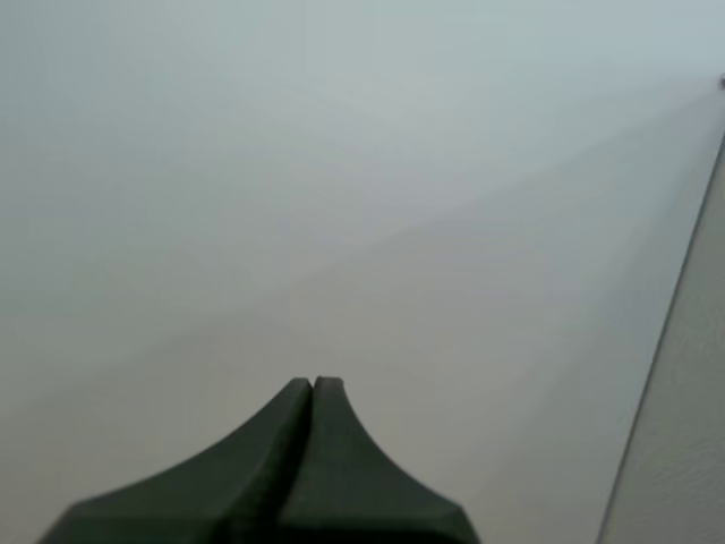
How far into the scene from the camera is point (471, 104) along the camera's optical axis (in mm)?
418

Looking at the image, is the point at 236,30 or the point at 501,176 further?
the point at 501,176

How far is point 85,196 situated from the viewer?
386 millimetres

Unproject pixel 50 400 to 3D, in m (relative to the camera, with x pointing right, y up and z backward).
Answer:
(-0.298, -0.117, -0.411)

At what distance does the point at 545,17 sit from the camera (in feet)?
1.367

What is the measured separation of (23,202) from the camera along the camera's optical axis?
38.0 cm

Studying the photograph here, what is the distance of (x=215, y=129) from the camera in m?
0.390

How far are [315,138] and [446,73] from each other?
0.138m

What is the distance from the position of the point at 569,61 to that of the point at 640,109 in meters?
0.092

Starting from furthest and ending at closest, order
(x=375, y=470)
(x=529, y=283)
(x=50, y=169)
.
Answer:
1. (x=529, y=283)
2. (x=50, y=169)
3. (x=375, y=470)

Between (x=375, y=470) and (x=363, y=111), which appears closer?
(x=375, y=470)

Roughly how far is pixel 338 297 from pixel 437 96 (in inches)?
8.37

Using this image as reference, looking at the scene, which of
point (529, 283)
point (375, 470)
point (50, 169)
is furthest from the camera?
point (529, 283)

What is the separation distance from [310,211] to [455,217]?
14.1cm

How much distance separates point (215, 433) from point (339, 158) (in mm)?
296

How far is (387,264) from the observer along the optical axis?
0.430 meters

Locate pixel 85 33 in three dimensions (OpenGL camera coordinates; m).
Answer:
(-0.235, 0.204, -0.365)

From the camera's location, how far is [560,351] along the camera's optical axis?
47.0cm

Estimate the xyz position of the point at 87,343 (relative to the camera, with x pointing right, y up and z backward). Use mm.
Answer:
(-259, -63, -406)

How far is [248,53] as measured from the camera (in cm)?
38.4

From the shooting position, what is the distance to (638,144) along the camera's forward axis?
1.471 feet

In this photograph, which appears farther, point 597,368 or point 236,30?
point 597,368

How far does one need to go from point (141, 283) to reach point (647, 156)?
0.520 m
